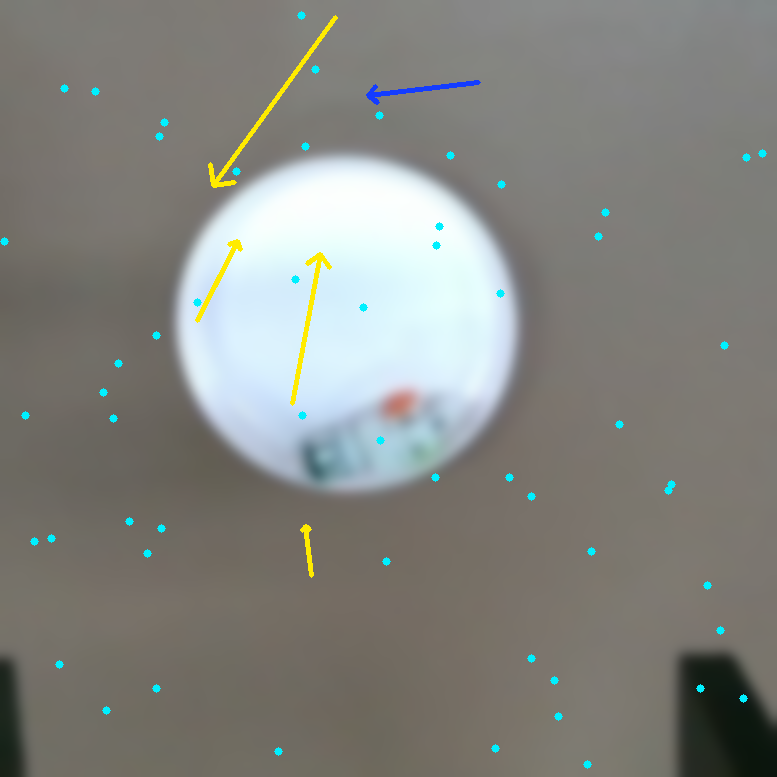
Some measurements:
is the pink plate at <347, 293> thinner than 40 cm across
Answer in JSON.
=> {"answer": true}
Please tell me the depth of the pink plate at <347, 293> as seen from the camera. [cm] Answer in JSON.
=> {"answer_cm": 61.6}
